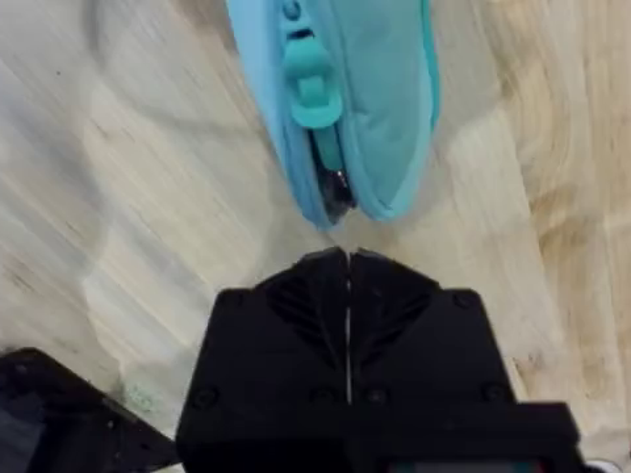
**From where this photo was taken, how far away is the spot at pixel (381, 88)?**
about 0.176 metres

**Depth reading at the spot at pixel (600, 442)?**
about 0.536 metres

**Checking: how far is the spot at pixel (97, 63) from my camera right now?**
about 0.249 metres

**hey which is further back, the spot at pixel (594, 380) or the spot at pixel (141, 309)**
the spot at pixel (594, 380)

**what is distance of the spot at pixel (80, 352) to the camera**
about 0.395 metres

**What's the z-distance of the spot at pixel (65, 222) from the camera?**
about 0.312 metres

